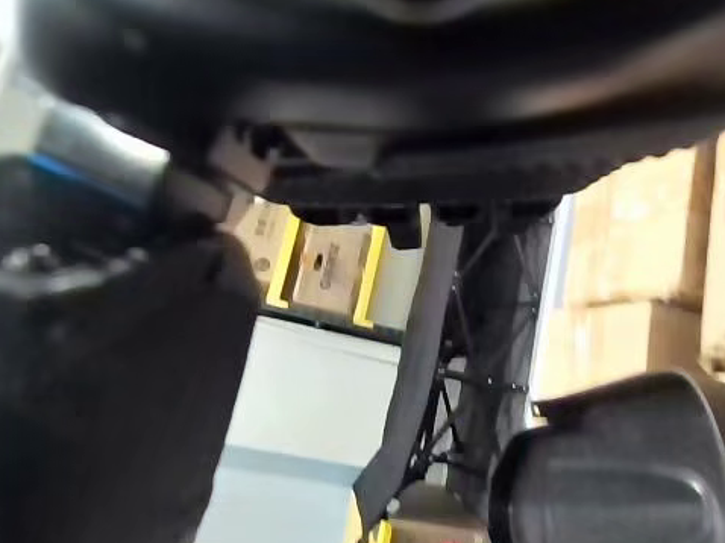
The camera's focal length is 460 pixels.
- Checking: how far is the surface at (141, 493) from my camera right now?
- About 0.061 m from the camera.
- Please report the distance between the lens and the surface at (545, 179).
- Approximately 0.066 m.
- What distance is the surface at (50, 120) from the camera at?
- I'd estimate 0.056 m.
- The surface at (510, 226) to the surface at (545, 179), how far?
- Best guess: 0.031 m.
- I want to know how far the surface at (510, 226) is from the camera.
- Close to 0.096 m.
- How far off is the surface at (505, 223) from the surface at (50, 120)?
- Best guess: 0.077 m.
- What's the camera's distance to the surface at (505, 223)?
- 0.095 m or so.
